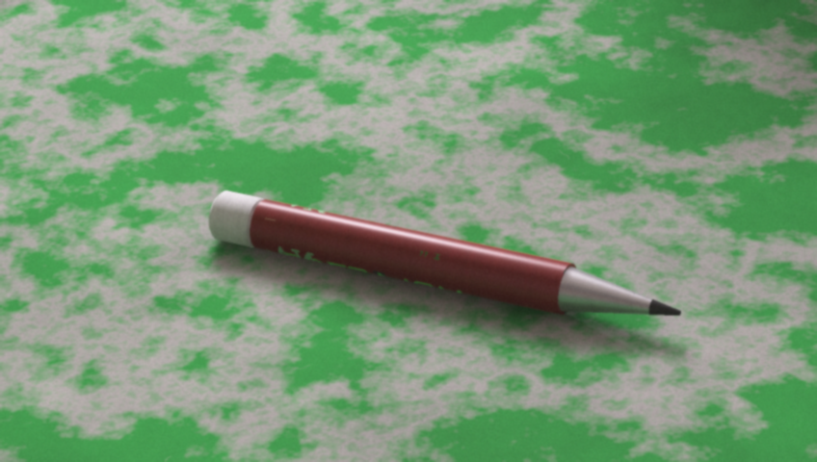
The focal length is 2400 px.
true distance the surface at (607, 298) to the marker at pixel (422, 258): 51 mm
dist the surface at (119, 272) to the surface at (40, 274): 22 mm
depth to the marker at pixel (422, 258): 624 mm
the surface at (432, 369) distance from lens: 599 mm
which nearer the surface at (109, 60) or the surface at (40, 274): the surface at (40, 274)
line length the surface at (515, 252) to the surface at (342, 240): 47 mm
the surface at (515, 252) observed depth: 619 mm
